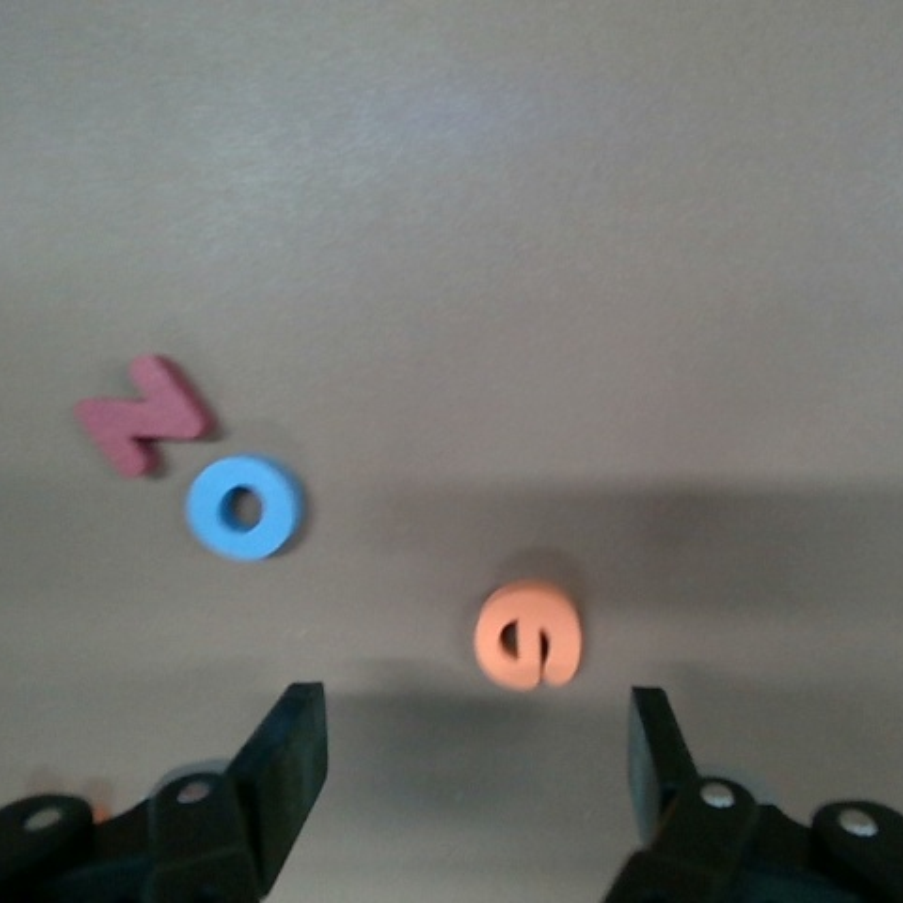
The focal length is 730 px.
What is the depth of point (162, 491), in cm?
18.1
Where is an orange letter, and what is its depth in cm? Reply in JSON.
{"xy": [531, 610], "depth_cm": 17.8}
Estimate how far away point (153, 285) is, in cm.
17.3
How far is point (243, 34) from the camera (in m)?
0.17
